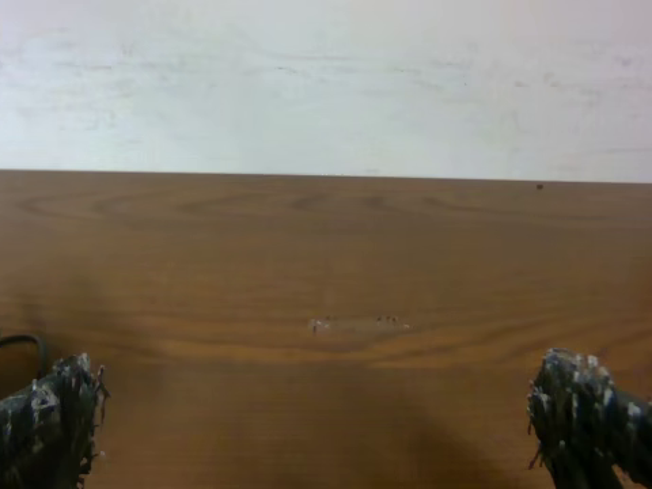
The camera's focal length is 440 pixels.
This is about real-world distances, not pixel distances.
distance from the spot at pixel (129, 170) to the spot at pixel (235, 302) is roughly 32.3 cm
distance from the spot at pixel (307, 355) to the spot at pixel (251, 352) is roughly 4.1 cm
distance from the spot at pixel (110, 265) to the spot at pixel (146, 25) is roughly 28.5 cm
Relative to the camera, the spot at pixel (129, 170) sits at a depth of 58.2 cm.
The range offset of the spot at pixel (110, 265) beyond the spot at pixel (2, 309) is 5.7 cm.
